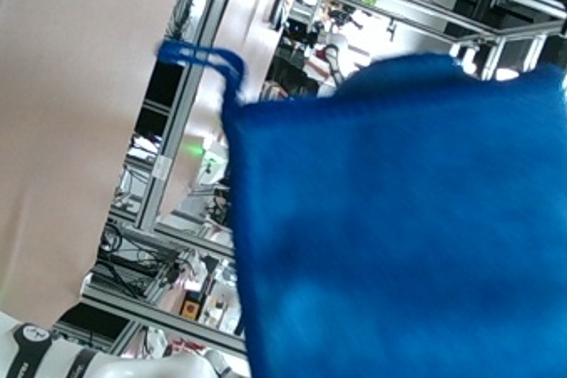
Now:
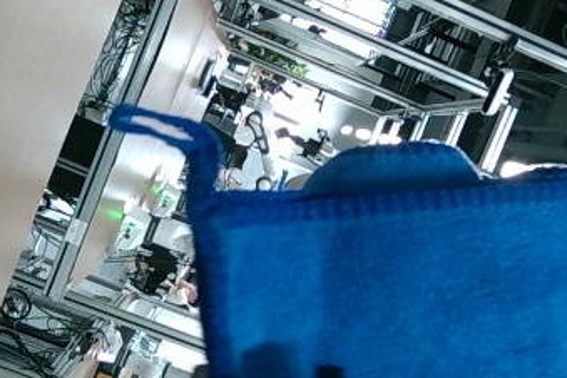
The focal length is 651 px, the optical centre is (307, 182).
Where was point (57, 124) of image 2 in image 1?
[142, 66]
